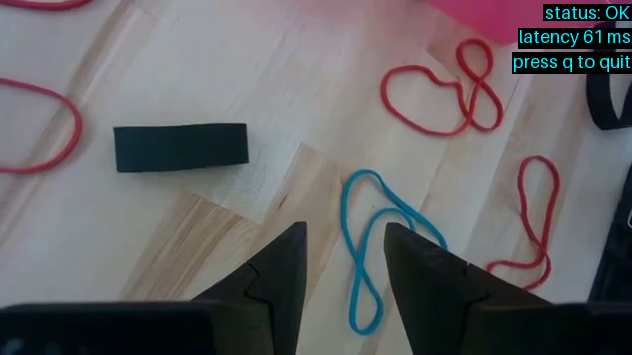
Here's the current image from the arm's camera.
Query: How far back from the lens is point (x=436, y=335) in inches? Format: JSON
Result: {"result_in": 2.8}
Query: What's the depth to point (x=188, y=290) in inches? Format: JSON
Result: {"result_in": 6.0}
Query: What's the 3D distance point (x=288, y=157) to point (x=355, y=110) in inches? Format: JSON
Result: {"result_in": 1.9}
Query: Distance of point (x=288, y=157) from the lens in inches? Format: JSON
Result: {"result_in": 6.7}
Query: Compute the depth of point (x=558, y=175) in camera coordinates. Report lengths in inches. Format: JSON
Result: {"result_in": 9.6}
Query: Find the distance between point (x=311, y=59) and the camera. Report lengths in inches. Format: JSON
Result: {"result_in": 6.9}
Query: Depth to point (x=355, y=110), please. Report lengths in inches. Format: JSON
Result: {"result_in": 7.3}
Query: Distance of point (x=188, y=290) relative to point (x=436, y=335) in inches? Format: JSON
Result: {"result_in": 4.9}
